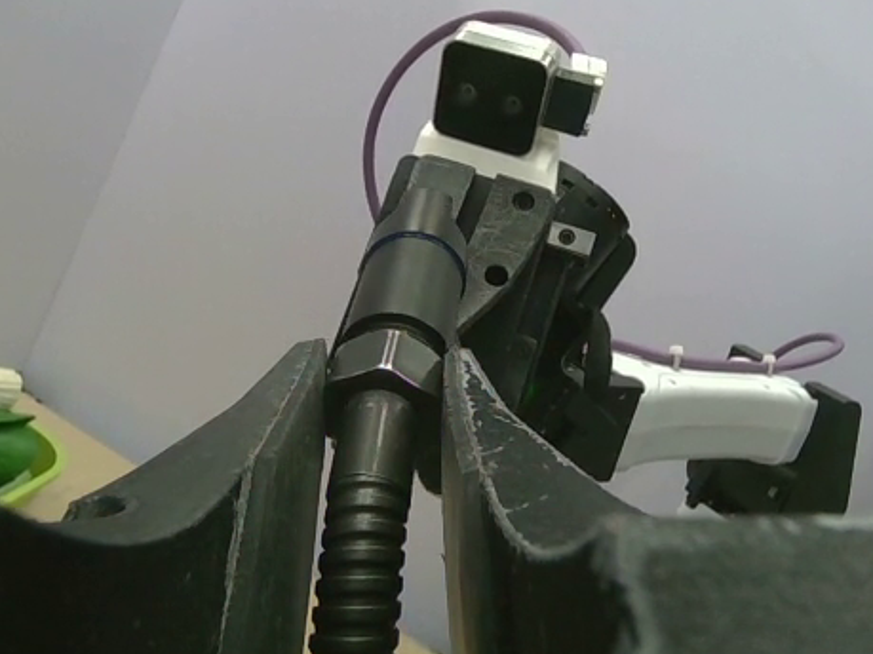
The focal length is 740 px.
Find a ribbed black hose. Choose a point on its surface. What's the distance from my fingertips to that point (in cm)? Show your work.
Where the fingertips would meet: pixel (381, 362), depth ≈ 14.8 cm
Ribbed black hose: pixel (358, 590), depth ≈ 11.0 cm
Forward = object depth - fingertip depth = 11.0 - 14.8 = -3.8 cm
Right of the fingertips ≈ -0.1 cm
Down from the fingertips ≈ 2.8 cm
Distance = √(forward² + right² + down²) = √((-3.8)² + (-0.1)² + 2.8²) = 4.7 cm
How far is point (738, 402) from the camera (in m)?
0.454
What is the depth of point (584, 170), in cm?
83.7
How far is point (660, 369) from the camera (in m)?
0.445
